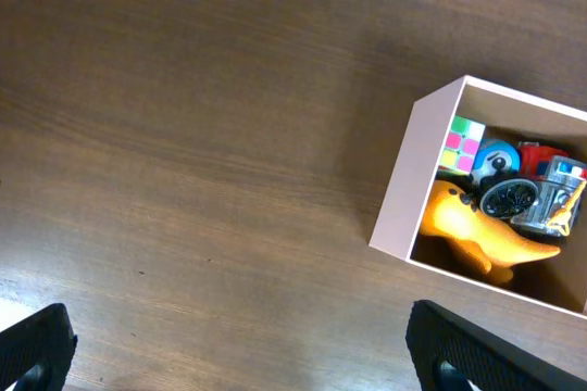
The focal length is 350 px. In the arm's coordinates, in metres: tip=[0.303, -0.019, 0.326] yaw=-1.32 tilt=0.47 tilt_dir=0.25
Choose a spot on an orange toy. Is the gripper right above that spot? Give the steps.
Orange toy: at (488, 246)
Going straight down, the gripper lands at: (243, 228)
Gap right in the image ≈ 0.256 m
Gap up in the image ≈ -0.011 m
Image right, in the arm's axes = (cos(yaw), sin(yaw)) = (cos(-1.32), sin(-1.32)) = (0.248, -0.969)
Image up, in the arm's axes = (-sin(yaw), cos(yaw)) = (0.969, 0.248)
Move = gap right × image right + gap up × image up = 0.256 × (0.248, -0.969) + (-0.011) × (0.969, 0.248) = (0.053, -0.251) m
New position = tip + move = (0.303, -0.019) + (0.053, -0.251) = (0.356, -0.270) m
Distance to move = √(0.053² + (-0.251)²) = 0.257 m
Lined up (within 0.02 m)? 0.257 ≥ 0.02, so no
